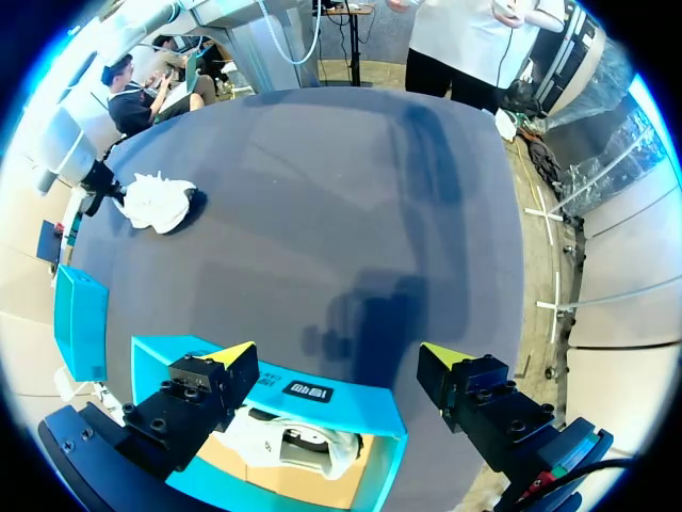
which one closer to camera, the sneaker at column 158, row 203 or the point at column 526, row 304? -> sneaker at column 158, row 203
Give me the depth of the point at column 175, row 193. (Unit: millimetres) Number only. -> 349
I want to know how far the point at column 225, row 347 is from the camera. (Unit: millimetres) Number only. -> 332
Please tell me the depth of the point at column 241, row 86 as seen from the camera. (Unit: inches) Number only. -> 52.9
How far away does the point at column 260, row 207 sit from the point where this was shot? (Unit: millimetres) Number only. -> 388
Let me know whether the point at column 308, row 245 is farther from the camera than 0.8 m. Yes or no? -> No.
